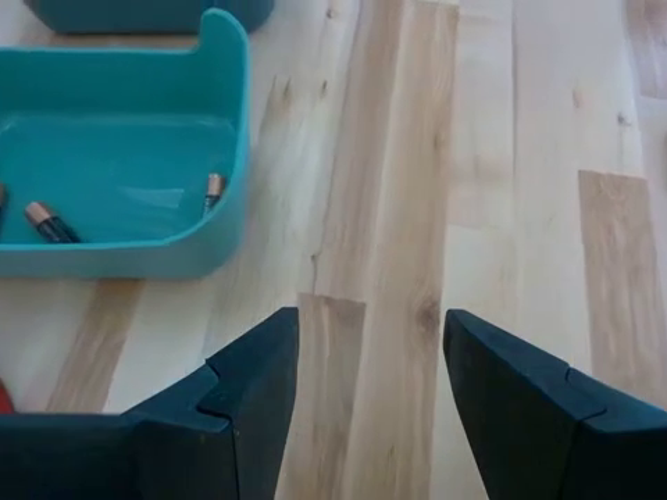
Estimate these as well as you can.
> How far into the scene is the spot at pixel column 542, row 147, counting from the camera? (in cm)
roughly 31 centimetres
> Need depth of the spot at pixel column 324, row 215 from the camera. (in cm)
roughly 28 centimetres
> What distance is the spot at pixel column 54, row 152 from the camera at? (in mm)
roughly 294 millimetres
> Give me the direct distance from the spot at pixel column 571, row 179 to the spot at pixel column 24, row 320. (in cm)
roughly 35 centimetres
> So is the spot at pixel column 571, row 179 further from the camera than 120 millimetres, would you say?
yes
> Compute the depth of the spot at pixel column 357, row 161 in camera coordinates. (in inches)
roughly 12 inches
